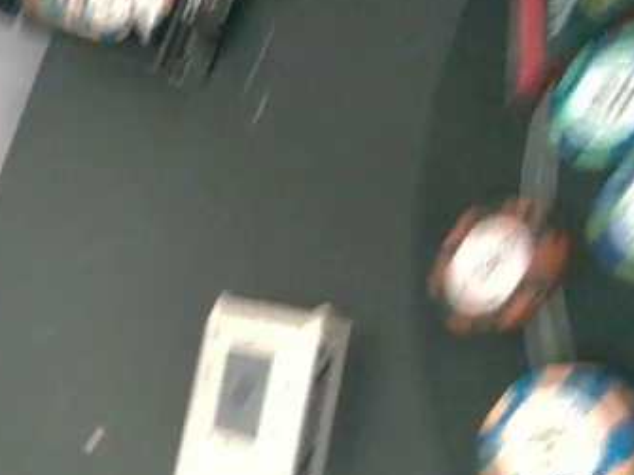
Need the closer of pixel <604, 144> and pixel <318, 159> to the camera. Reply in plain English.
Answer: Pixel <604, 144> is nearer the lens.
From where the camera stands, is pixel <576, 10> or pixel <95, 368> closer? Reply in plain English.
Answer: Pretty sure it's pixel <576, 10>.
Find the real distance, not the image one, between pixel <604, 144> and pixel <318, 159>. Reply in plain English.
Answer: Around 12.6 cm, point to point.
